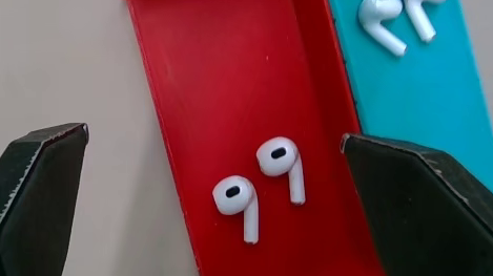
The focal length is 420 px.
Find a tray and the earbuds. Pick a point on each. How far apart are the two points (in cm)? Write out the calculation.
Tray: at (204, 19), depth ≈ 17.0 cm
Earbuds: at (278, 157), depth ≈ 16.8 cm
Difference in the image plane ≈ 6.4 cm
Depth difference = 17.0 − 16.8 = 0.2 cm
Total distance = √(difference in the image plane² + depth difference²) = √(6.4² + 0.2²) = 6.4 cm
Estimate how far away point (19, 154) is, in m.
0.073
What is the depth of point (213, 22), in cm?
17.1
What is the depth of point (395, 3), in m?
0.170
